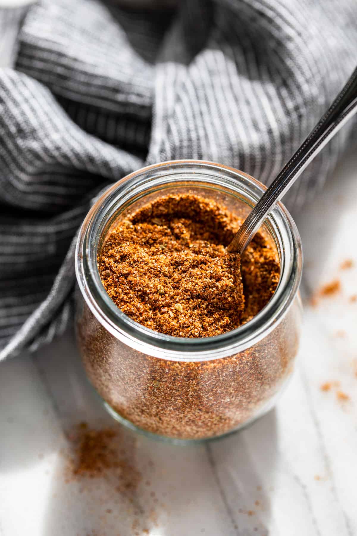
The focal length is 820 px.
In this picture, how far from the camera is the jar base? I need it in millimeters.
303
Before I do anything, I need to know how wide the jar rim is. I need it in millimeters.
68
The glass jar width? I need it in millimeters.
71
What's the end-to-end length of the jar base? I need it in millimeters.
58
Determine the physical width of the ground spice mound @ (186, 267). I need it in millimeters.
56
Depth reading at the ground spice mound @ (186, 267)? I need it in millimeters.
259
